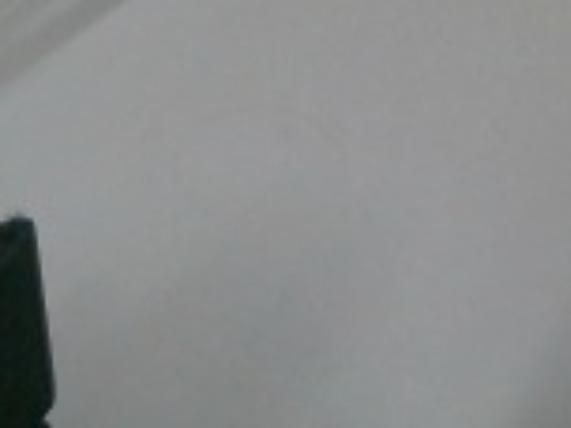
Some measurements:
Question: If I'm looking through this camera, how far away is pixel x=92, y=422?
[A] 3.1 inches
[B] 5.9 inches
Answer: B

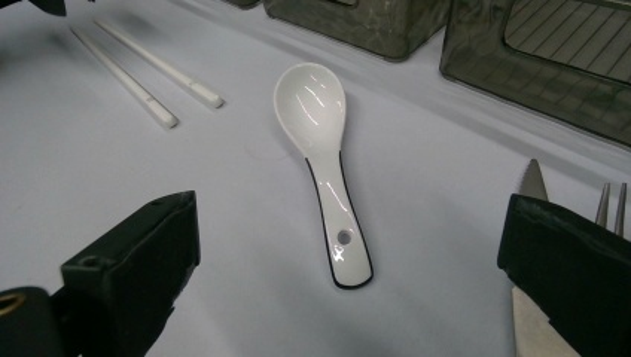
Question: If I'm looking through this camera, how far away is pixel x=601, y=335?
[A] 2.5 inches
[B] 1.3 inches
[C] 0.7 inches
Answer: A

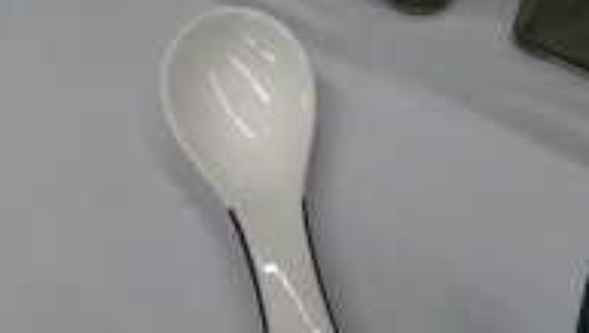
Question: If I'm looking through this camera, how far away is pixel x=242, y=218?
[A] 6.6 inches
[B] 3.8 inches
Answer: A

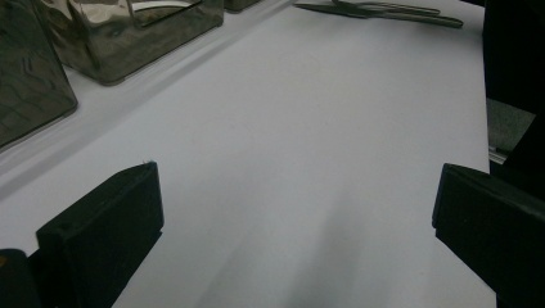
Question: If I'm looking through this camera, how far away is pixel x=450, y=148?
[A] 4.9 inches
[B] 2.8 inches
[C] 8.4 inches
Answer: C

